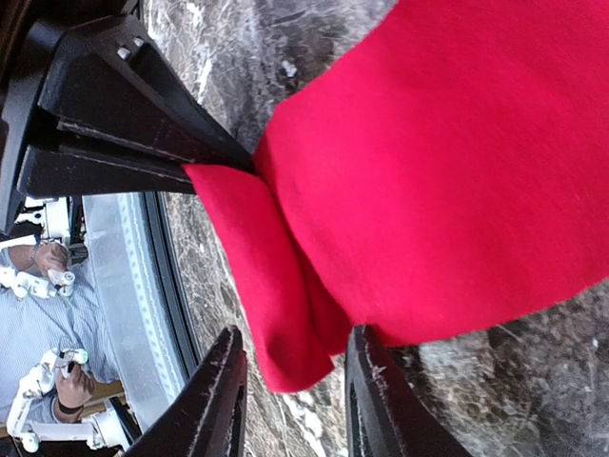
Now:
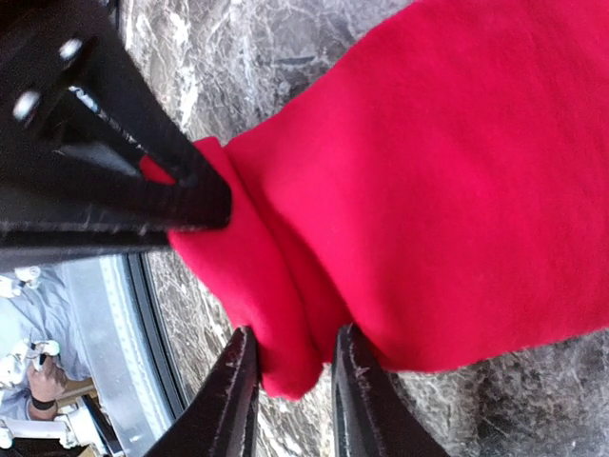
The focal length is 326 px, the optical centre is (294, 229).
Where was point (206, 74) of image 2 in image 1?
[218, 46]
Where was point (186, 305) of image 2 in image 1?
[203, 264]
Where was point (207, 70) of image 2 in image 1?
[220, 42]
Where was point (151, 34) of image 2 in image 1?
[170, 24]
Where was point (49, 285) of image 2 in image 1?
[79, 289]
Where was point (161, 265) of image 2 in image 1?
[181, 231]
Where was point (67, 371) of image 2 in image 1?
[95, 374]
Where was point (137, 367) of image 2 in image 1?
[160, 349]
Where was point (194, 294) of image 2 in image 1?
[211, 250]
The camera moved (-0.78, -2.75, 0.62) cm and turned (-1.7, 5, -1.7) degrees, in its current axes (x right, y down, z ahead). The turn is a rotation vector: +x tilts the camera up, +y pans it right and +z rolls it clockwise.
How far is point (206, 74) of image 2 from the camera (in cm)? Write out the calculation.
Match in image 1: (218, 46)
Lens distortion: too large to triangulate
Depth by eye ≈ 12.5 cm
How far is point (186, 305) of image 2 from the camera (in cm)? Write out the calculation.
Match in image 1: (203, 264)
Lens distortion: too large to triangulate
Depth by eye ≈ 16.1 cm
